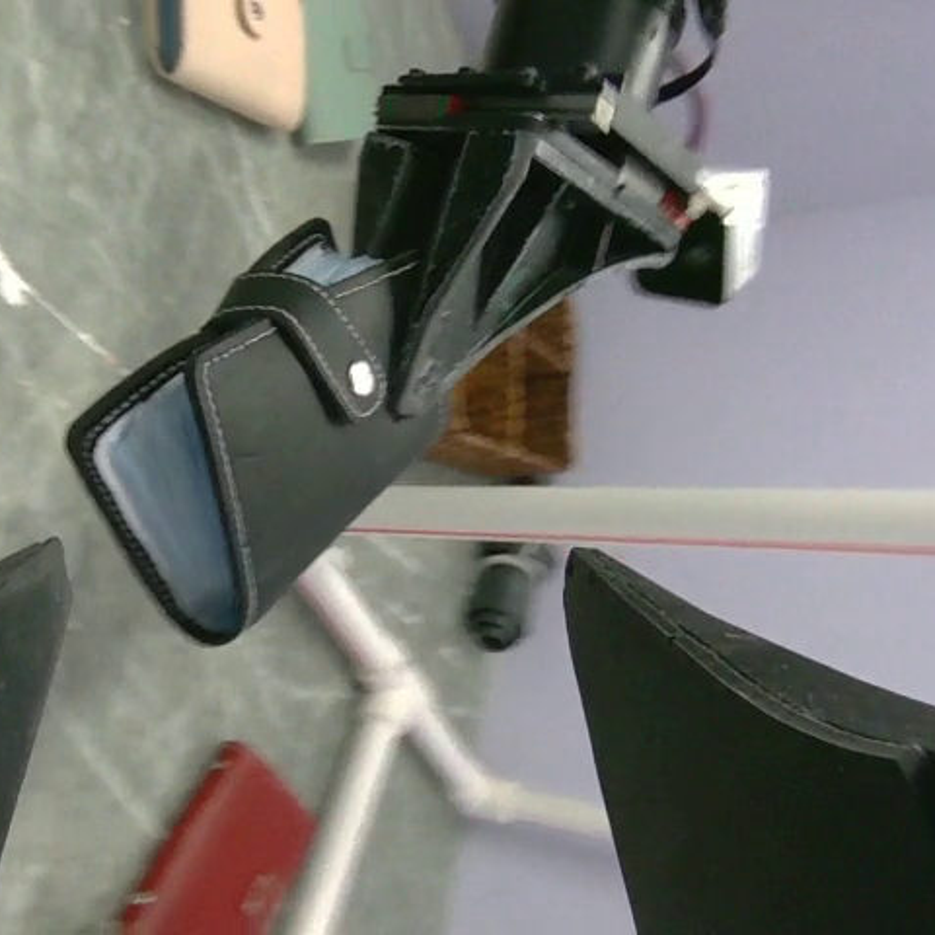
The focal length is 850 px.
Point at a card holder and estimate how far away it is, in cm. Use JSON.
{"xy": [246, 443], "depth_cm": 19.2}
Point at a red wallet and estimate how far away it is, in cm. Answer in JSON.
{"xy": [223, 871], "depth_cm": 40.7}
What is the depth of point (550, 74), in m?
0.23
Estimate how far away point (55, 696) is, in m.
0.36
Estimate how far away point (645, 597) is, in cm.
11.4
